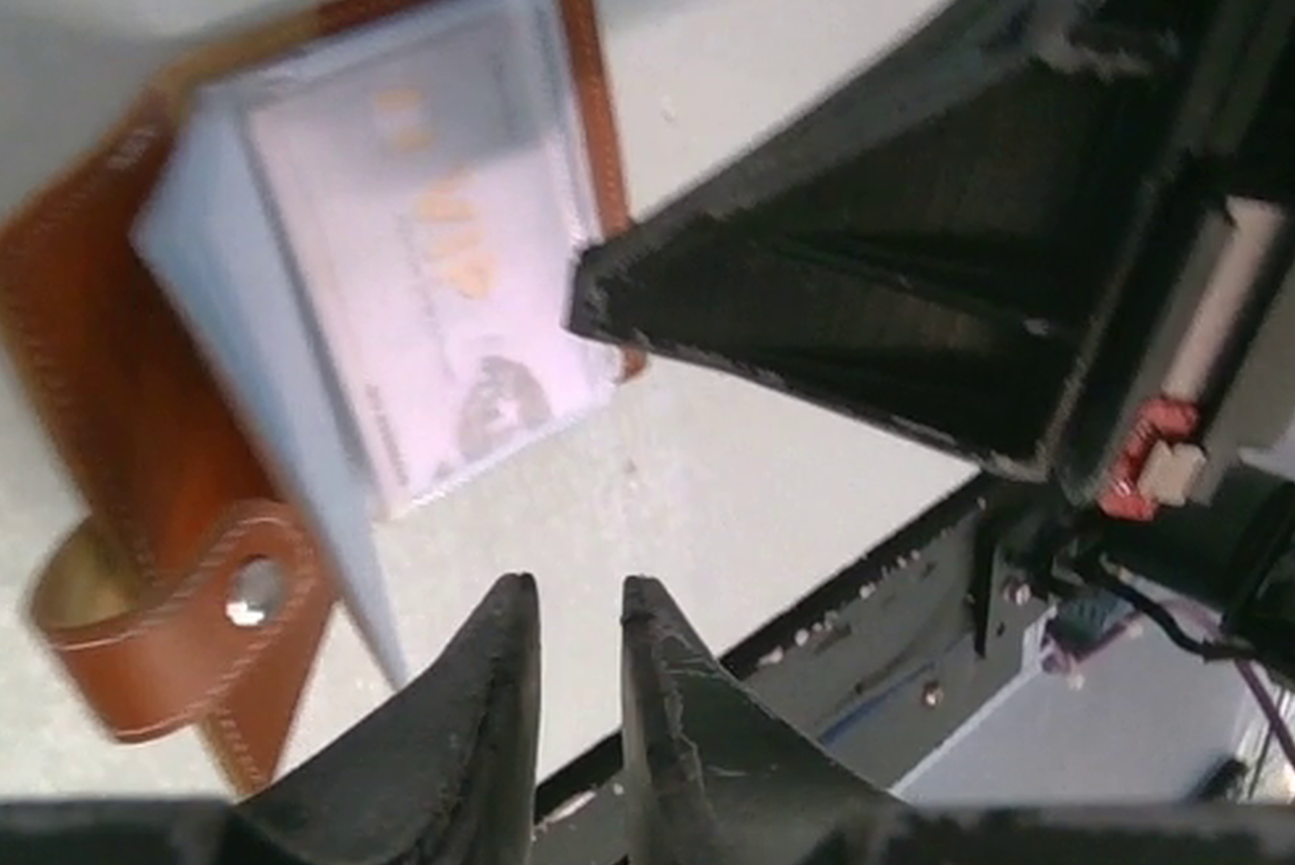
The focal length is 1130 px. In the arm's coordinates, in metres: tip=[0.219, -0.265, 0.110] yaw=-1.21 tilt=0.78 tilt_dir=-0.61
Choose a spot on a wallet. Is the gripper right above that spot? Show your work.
Wallet: at (185, 595)
Spot straight below the gripper: (310, 412)
Error right in the picture ≈ -0.041 m
Error up in the picture ≈ 0.003 m
Picture right, in the arm's axes = (cos(yaw), sin(yaw)) = (cos(-1.21), sin(-1.21)) = (0.353, -0.936)
Picture up, in the arm's axes = (-sin(yaw), cos(yaw)) = (0.936, 0.353)
Move = error right · picture right + error up · picture up = -0.041 · (0.353, -0.936) + 0.003 · (0.936, 0.353) = (-0.012, 0.039) m
Target = tip + move = (0.219, -0.265) + (-0.012, 0.039) = (0.207, -0.226) m
Length of the move = √((-0.012)² + 0.039²) = 0.041 m
Lined up (within 0.02 m)? 0.041 ≥ 0.02, so no
